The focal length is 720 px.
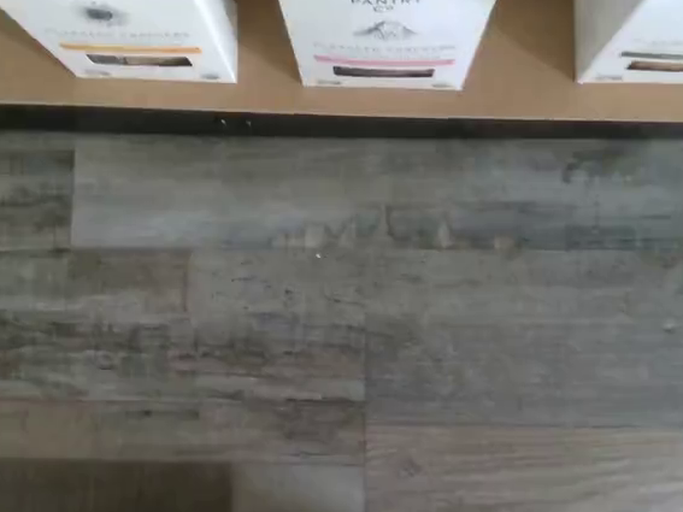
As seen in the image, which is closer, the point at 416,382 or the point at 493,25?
the point at 493,25

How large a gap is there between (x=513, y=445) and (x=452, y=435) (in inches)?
1.96

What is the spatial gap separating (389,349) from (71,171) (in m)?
0.31

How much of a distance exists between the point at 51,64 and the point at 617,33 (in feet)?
1.32

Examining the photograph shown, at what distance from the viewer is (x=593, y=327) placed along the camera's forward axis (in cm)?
59.1

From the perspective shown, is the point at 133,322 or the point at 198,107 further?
the point at 133,322

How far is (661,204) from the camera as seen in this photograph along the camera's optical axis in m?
0.60

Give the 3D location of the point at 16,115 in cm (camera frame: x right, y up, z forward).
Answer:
(-25.9, 11.2, 59.1)

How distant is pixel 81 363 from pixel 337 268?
22.5 centimetres

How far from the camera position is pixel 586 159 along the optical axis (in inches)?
24.02

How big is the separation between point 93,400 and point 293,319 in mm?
175

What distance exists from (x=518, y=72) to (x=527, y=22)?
3.9cm

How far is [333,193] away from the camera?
614 millimetres

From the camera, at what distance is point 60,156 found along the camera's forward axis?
2.050 feet

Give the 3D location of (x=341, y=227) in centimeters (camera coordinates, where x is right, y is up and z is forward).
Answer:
(0.0, 2.4, 61.0)

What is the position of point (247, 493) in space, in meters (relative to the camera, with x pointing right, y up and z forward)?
(-0.075, -0.191, 0.587)

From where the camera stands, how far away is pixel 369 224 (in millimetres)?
610

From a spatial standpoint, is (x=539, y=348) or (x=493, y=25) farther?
(x=539, y=348)

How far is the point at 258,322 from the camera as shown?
0.60 meters

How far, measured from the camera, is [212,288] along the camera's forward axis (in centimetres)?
60.8

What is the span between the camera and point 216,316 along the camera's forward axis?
1.985 ft
